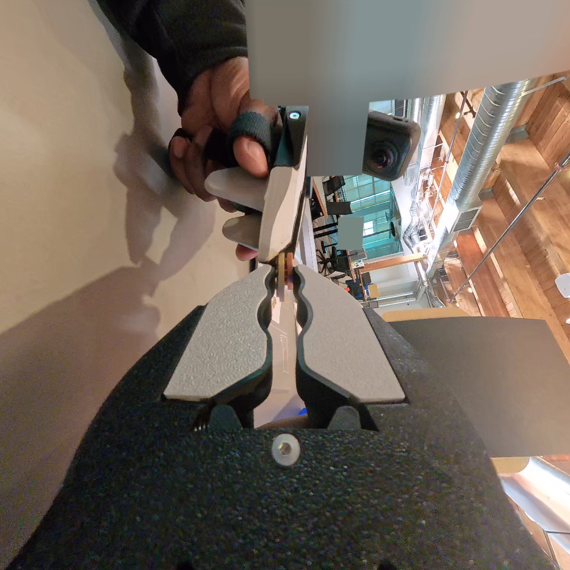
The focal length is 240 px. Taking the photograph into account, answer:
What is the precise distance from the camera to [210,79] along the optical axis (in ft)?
0.605

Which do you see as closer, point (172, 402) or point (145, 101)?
point (172, 402)

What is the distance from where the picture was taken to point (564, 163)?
2163 millimetres

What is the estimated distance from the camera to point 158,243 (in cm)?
18.3

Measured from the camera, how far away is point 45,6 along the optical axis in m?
0.141

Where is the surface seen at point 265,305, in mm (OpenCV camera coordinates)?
(-8, 8, 99)

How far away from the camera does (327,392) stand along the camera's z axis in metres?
0.067

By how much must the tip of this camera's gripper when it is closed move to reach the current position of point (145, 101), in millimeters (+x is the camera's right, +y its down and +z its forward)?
(-117, -145, 57)

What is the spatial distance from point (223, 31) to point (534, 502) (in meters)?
5.688

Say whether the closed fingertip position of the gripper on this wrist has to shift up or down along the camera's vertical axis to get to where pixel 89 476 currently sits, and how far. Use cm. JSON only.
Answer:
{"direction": "down", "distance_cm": 4.8}

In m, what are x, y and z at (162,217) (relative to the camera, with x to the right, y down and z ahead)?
(-0.099, -0.055, 0.193)

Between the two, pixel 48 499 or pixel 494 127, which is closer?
pixel 48 499

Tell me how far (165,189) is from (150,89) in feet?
0.309

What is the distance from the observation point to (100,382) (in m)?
0.127

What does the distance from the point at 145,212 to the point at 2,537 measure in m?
0.172

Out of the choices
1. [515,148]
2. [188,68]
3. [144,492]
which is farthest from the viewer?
[515,148]

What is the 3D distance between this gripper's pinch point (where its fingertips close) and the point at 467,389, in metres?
0.601

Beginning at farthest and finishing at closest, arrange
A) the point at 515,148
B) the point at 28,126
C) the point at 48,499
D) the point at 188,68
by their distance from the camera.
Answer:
the point at 515,148 → the point at 188,68 → the point at 28,126 → the point at 48,499

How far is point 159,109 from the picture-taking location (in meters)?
0.216

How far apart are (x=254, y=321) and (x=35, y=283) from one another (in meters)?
0.108

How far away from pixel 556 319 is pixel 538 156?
2.290 meters

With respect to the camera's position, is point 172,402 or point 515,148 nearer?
point 172,402

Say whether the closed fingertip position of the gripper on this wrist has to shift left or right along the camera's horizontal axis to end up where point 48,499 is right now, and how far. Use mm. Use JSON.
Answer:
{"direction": "left", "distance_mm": 99}

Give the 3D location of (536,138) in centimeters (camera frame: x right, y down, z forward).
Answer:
(333.1, -194.4, 316.7)

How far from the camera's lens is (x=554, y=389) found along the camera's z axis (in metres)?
0.533

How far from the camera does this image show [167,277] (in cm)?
18.5

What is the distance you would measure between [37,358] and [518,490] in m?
5.943
